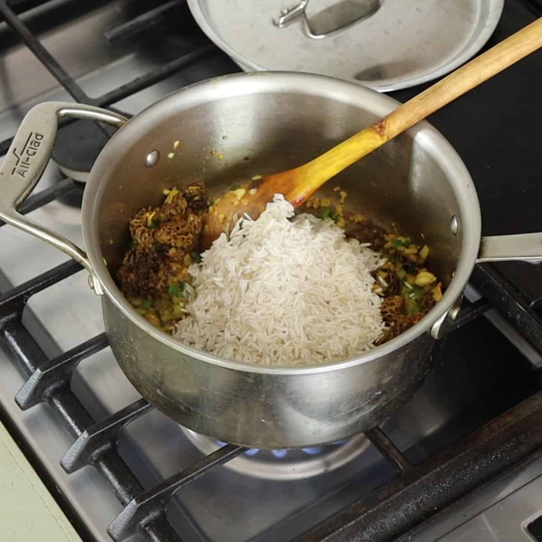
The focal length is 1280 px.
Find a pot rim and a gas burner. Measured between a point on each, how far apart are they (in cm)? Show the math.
Pot rim: at (301, 87), depth: about 75.6 cm
Gas burner: at (287, 457), depth: about 72.3 cm
Offset across the image: about 21.3 cm
Depth offset = 75.6 - 72.3 = 3.3 cm
Straight-line distance = sqrt(offset across the image^2 + depth offset^2) = sqrt(21.3^2 + 3.3^2) = 21.6 cm
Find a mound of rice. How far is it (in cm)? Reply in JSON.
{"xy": [282, 292], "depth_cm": 74.3}
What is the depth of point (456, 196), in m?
0.708
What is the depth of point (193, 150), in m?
0.790
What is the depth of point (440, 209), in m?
0.747
